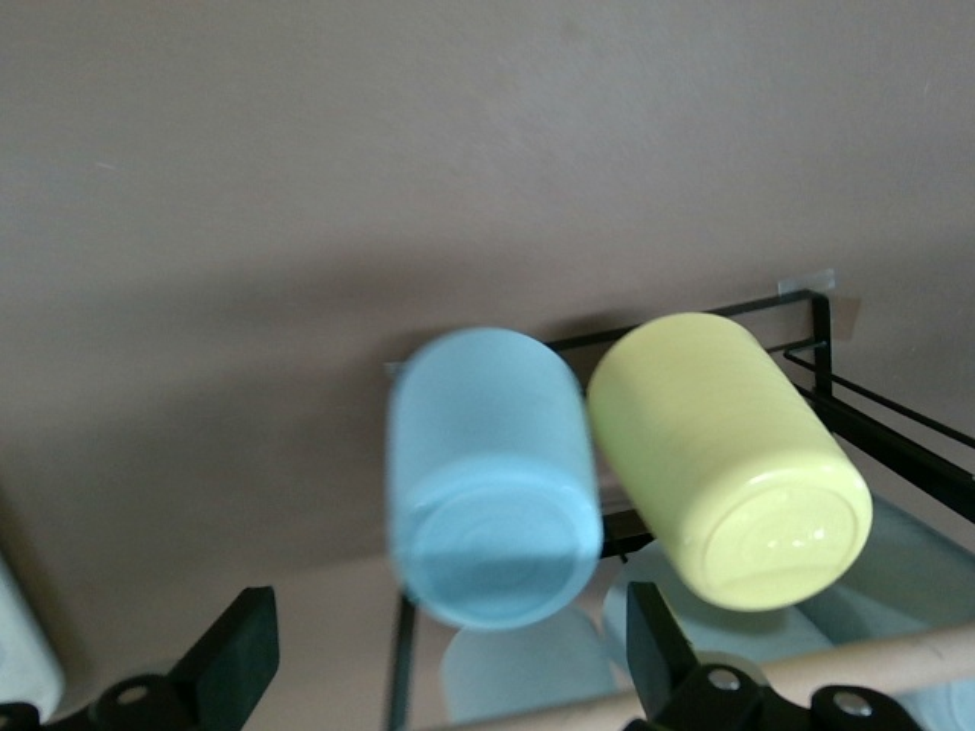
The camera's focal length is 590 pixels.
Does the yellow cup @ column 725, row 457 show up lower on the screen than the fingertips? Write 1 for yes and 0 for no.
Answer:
0.
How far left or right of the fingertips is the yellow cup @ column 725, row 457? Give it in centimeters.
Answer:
Maybe 7.5 centimeters right.
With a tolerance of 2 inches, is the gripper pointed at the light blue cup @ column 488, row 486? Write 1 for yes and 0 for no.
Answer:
1
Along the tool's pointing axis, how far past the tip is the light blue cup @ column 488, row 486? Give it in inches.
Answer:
The light blue cup @ column 488, row 486: 0.4 inches.
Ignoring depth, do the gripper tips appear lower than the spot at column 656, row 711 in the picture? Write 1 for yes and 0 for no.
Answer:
0.
